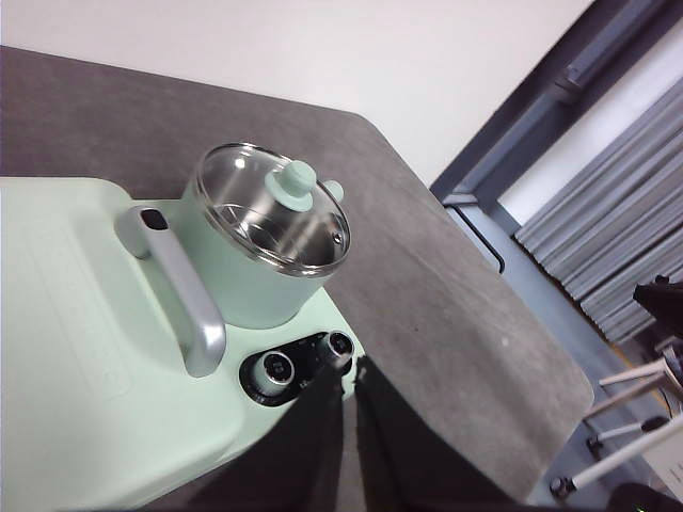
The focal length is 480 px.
What's the horizontal offset of the lid located at (264,200) from the tool tip in this view? No need to be exact.
Something like 0.08 m left.
Operator check: the knob located at (273,368) left or right of TCP?
Easy: left.
What's the forward offset of the knob located at (273,368) from the fingertips along the tool axis? No need to be exact.
Something like 0.24 m.
Suppose you drive the end effector forward by 0.2 m. Would you still come up short of the lid located at (264,200)? (yes/no)
Yes
